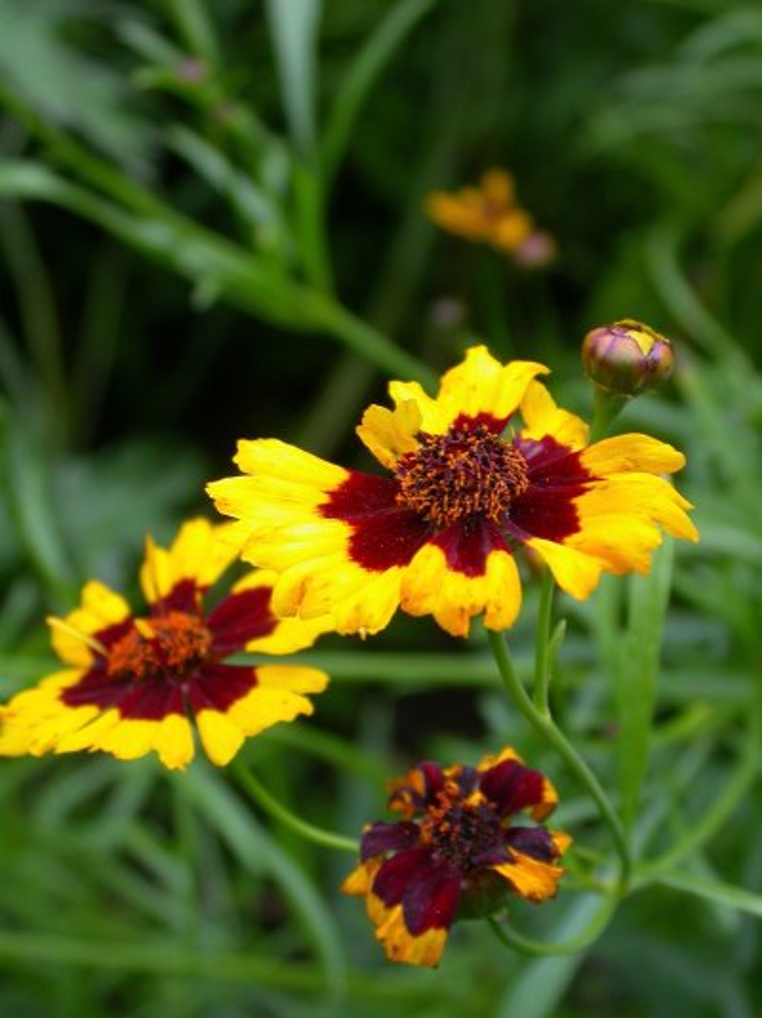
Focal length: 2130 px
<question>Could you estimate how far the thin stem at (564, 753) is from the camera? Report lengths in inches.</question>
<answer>6.2 in</answer>
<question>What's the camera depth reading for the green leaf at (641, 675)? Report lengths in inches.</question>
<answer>7.1 in</answer>
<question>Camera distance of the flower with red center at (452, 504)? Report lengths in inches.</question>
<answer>6.2 in</answer>
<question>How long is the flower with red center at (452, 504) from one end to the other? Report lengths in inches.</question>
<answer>1.3 in</answer>
